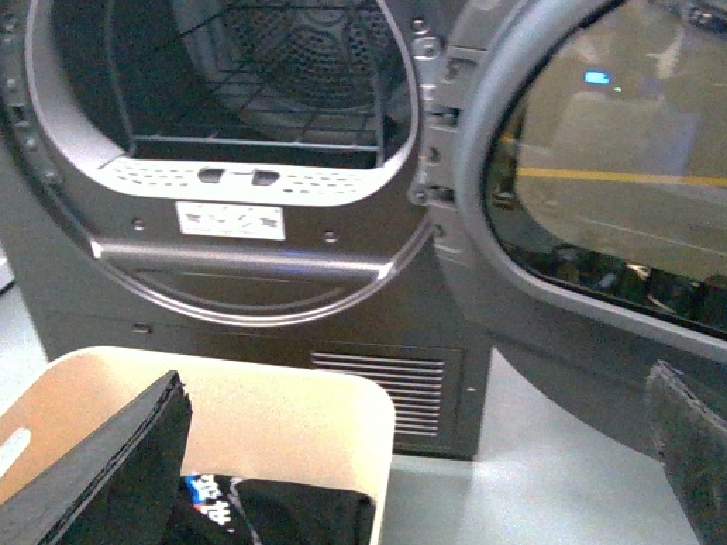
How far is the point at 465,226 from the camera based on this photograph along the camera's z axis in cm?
41.6

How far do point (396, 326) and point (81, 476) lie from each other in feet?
1.815

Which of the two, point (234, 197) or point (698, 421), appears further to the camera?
point (234, 197)

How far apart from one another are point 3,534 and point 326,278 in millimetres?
545

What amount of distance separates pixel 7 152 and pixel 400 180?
0.414 metres

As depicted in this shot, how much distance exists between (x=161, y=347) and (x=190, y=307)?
0.077 metres

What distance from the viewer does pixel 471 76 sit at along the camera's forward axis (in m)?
0.387

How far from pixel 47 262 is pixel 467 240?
1.622ft

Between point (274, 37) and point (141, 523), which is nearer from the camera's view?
point (141, 523)

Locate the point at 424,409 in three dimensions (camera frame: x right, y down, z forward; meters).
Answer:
(0.074, 0.166, 0.687)

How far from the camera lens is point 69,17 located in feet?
1.833

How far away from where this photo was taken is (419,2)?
0.424m

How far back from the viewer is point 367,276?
598mm

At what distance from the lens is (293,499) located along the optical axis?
0.602 metres

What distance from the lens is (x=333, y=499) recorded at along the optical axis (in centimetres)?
60.9

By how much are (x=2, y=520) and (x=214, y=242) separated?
572 mm

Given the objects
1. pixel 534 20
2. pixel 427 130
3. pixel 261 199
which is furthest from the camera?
pixel 261 199

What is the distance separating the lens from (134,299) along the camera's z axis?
0.660m

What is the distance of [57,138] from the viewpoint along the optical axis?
58.7 cm

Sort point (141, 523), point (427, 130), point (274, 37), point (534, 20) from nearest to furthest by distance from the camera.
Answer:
point (141, 523)
point (534, 20)
point (427, 130)
point (274, 37)

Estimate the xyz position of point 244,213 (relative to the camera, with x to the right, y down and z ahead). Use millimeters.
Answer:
(-127, -63, 594)

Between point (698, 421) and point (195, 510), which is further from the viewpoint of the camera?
point (195, 510)

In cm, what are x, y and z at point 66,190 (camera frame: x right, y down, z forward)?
(-33.1, -9.1, 61.6)
